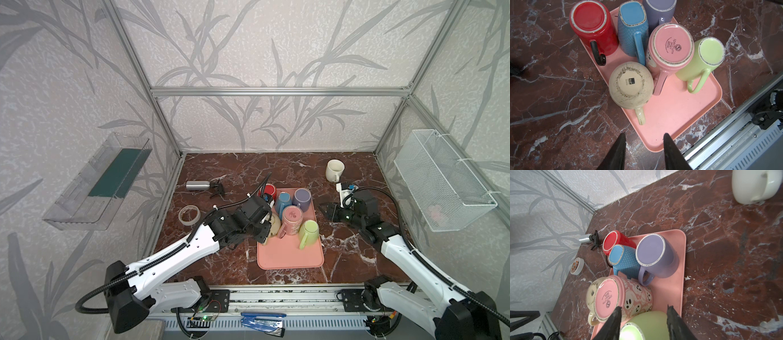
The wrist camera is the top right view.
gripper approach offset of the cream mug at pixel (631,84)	10.3 cm
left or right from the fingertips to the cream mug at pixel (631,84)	left
